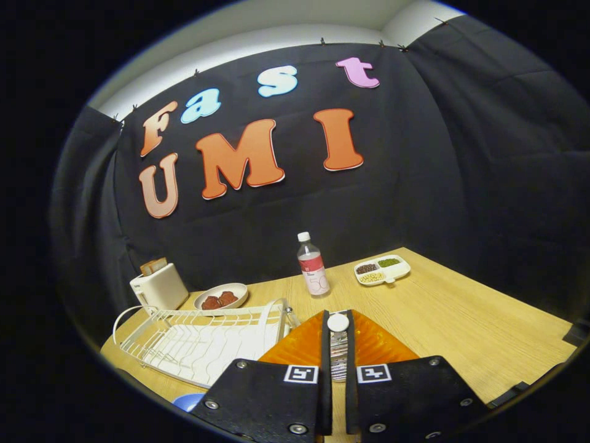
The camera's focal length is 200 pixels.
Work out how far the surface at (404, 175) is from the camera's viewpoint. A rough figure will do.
Roughly 28 in.
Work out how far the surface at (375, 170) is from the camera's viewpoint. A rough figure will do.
Roughly 28 in.
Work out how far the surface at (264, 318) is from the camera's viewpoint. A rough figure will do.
Roughly 9 in.
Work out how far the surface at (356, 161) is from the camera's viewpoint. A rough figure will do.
Roughly 28 in.
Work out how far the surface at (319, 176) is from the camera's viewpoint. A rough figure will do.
Roughly 29 in.
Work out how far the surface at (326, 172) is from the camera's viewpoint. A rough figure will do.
Roughly 29 in.
